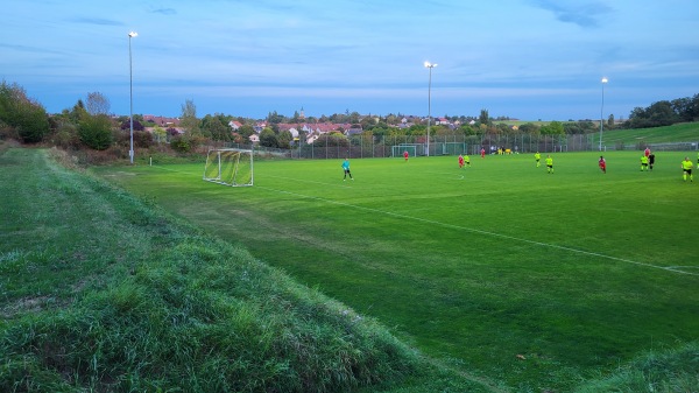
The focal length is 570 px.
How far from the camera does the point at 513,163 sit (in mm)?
54969

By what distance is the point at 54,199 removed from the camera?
16891mm

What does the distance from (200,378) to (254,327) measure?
2.99 feet

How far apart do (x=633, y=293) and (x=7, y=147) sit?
57718mm

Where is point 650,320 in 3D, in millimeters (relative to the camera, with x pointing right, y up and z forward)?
(4858, -1992, 9156)

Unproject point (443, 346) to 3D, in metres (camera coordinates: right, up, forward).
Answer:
(1.33, -2.12, 8.02)

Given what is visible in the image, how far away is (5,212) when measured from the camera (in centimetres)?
1393

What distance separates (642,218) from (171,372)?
18.6m

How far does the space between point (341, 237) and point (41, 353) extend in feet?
38.9

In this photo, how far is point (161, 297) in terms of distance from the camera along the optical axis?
6.59m

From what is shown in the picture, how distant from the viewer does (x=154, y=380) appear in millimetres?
5117

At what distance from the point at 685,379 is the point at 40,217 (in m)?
13.1

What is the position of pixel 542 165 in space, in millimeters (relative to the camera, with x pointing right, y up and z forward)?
(17759, 2897, 52281)

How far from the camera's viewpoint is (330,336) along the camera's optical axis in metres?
6.52

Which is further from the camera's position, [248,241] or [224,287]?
[248,241]

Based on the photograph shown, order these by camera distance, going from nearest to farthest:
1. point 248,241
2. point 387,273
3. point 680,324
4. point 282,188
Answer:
point 680,324
point 387,273
point 248,241
point 282,188

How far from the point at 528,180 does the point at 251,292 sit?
3036cm

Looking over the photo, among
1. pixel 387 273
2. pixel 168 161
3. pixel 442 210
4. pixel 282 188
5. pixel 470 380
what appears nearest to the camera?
pixel 470 380

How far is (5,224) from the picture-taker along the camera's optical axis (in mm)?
12148

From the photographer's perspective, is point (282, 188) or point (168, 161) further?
point (168, 161)

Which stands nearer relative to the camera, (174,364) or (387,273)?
(174,364)

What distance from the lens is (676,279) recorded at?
38.3 feet

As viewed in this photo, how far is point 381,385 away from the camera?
20.5 ft
